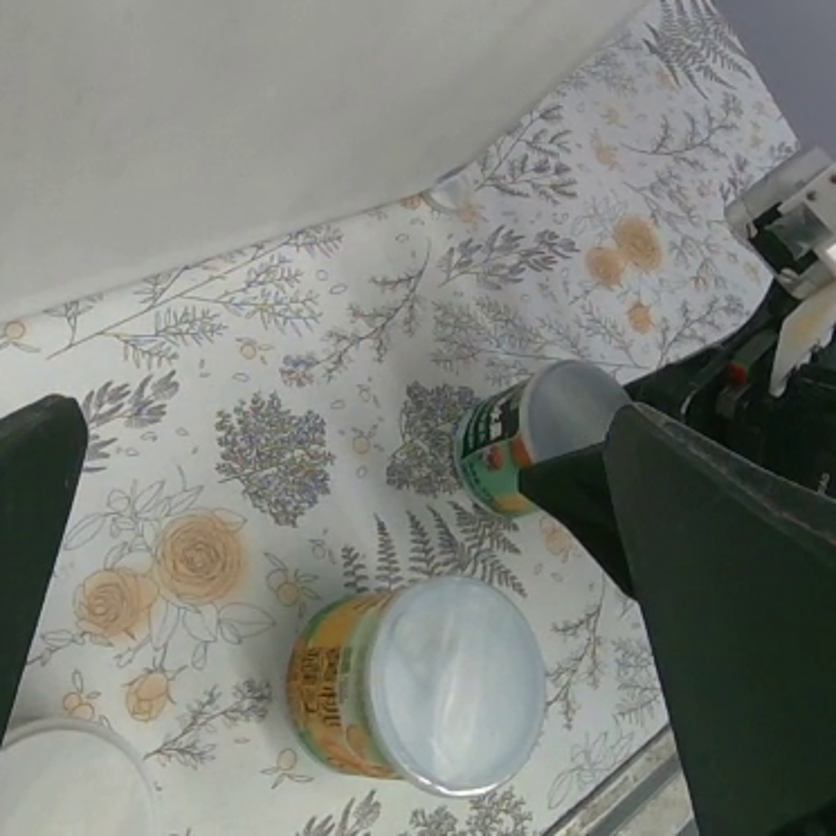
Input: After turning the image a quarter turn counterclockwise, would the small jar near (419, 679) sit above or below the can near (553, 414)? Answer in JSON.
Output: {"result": "below"}
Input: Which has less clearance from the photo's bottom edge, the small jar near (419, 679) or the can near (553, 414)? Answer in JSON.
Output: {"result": "the small jar"}
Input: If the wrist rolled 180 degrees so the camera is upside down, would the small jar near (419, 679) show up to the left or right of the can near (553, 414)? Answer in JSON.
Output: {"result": "right"}
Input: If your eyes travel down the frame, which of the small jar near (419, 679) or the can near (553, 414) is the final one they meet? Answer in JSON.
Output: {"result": "the small jar"}
